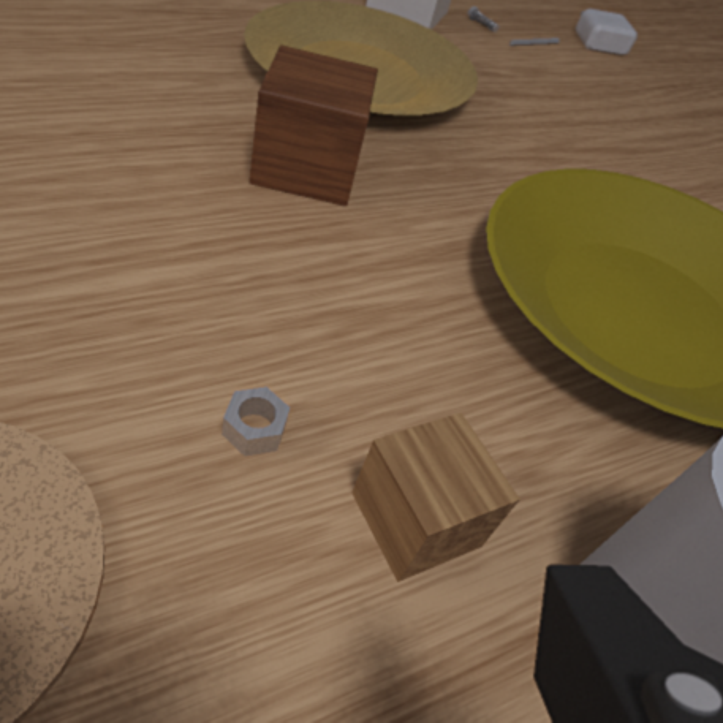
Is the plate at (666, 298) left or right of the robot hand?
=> I'm going with right.
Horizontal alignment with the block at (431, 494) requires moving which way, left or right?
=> The block at (431, 494)? right.
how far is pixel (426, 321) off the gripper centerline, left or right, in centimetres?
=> Around 5.0 centimetres right.
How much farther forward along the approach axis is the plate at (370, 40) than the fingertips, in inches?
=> About 15.3 inches.
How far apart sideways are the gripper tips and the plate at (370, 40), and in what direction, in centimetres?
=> Approximately 3.7 centimetres right.
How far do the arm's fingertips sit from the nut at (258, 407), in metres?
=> The fingertips are 0.133 metres from the nut at (258, 407).
